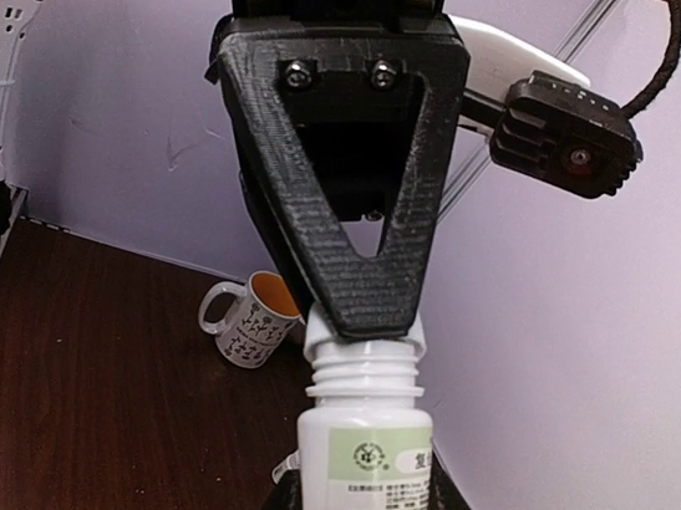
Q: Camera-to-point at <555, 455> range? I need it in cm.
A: 54.9
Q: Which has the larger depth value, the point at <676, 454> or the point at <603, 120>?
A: point at <676, 454>
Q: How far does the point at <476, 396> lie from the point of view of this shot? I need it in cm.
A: 69.2
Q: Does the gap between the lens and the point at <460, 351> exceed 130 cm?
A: no
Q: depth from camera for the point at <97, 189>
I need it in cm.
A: 59.7
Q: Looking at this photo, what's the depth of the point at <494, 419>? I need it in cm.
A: 65.0
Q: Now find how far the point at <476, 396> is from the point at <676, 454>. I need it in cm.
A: 36.3
